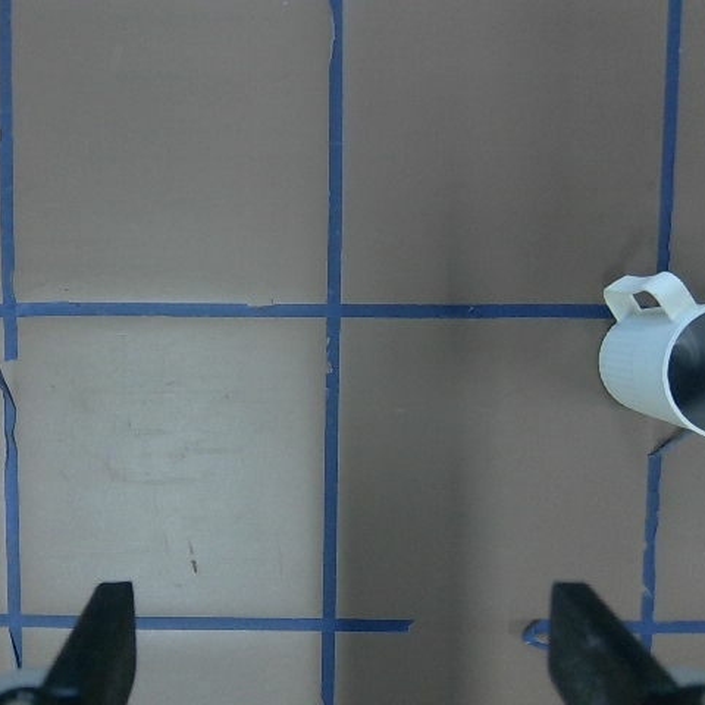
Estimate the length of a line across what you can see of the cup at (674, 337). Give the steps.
True size: about 9.1 cm
Edge pixels: (674, 276), (674, 423)
Apparent size = 423 - 276 = 147 px
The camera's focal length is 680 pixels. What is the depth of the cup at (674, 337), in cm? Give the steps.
Distance from the camera = focal length * true size / apparent size = 680 * 9.1 / 147 = 42.1 cm
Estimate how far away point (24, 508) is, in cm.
51.5
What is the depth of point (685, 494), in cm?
50.8
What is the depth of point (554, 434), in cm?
50.6
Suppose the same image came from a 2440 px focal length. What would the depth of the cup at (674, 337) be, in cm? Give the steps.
Distance from the camera = focal length * true size / apparent size = 2440 * 9.1 / 147 = 151.0 cm
